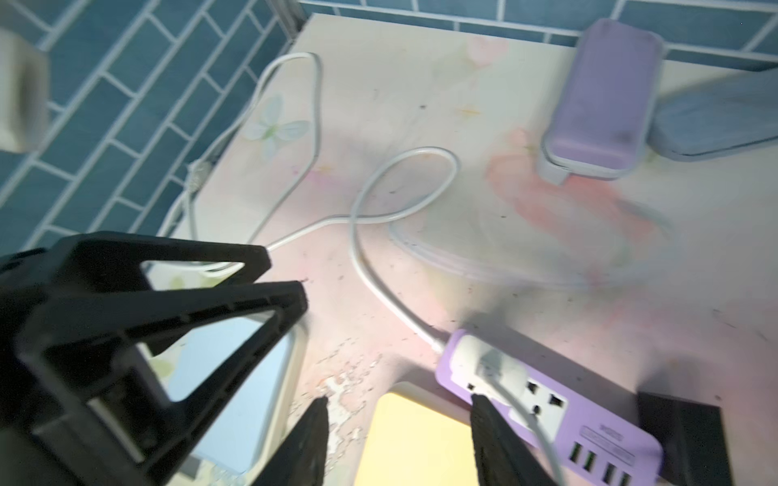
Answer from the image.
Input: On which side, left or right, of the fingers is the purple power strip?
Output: right
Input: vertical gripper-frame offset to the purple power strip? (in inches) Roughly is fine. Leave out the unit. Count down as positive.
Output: 5
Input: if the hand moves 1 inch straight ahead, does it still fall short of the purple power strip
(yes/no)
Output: yes
